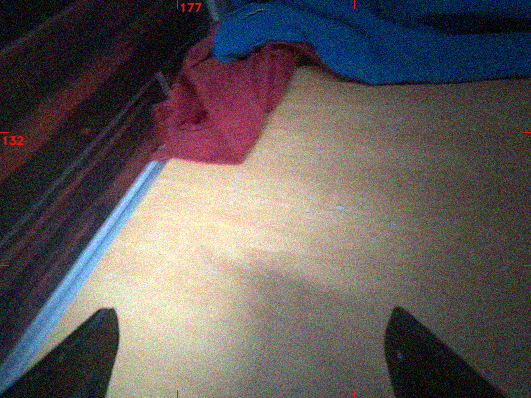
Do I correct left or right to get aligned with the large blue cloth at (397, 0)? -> right
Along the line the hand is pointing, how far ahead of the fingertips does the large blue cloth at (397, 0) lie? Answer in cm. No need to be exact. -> 24
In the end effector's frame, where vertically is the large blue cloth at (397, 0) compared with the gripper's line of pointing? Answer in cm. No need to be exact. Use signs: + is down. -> -10
